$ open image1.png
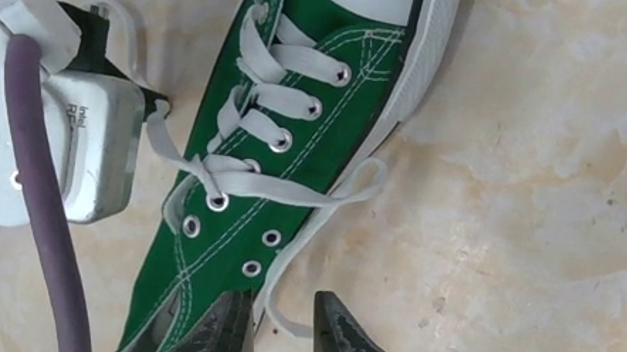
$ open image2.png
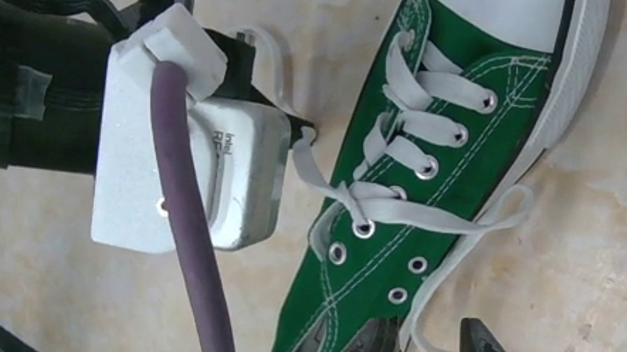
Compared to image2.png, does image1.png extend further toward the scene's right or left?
right
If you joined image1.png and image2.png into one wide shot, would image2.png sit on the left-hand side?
yes
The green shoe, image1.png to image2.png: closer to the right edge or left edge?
right edge
